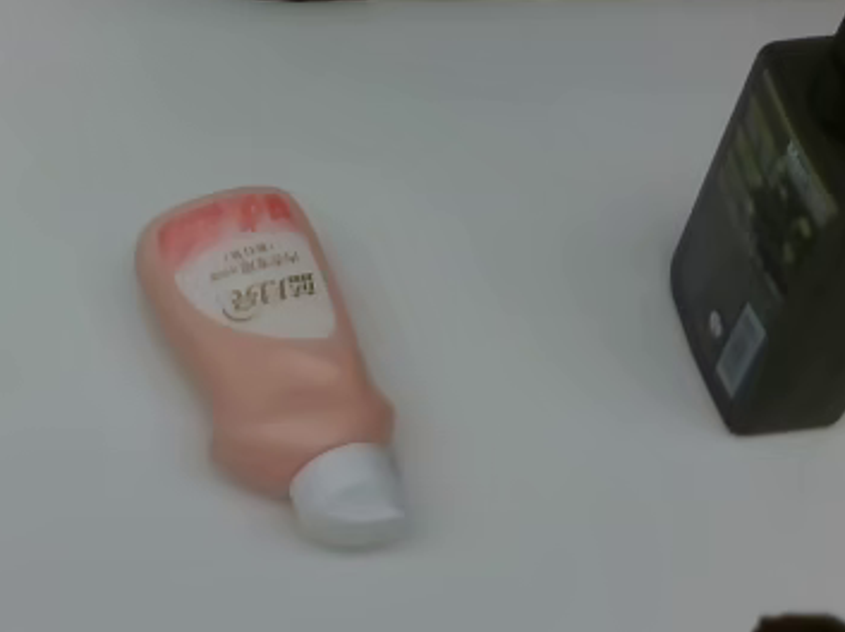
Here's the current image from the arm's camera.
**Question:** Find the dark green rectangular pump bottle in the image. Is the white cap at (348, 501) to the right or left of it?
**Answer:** left

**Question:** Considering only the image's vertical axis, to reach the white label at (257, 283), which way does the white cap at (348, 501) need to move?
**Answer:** up

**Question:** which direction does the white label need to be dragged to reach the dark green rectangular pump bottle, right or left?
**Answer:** right

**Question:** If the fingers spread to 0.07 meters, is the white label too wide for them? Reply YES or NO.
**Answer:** NO

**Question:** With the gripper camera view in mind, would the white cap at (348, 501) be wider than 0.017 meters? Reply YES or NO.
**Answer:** YES

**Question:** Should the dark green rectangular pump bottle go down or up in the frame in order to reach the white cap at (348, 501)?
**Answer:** down

